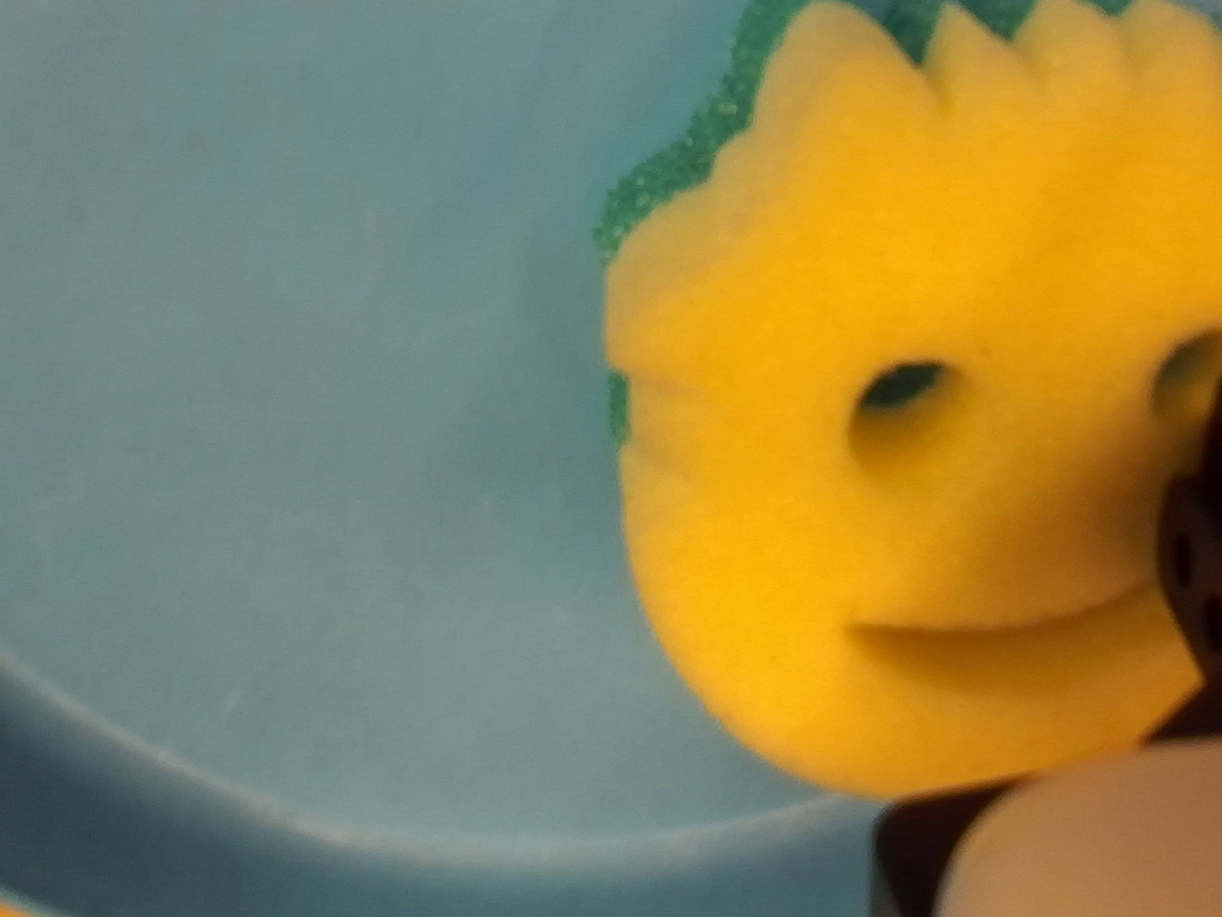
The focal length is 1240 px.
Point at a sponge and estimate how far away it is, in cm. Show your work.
Pixel: (1036, 498)
Opposite edges: (725, 726), (1212, 23)
Size in pixels = sqrt((1212 - 725)^2 + (726 - 23)^2) = 855 px
True size ≈ 9.7 cm
Depth = focal length * true size / size in pixels = 1240 * 9.7 / 855 = 14.1 cm
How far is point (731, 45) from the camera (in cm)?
14.6
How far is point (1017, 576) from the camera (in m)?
0.156
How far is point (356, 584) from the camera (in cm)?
17.4
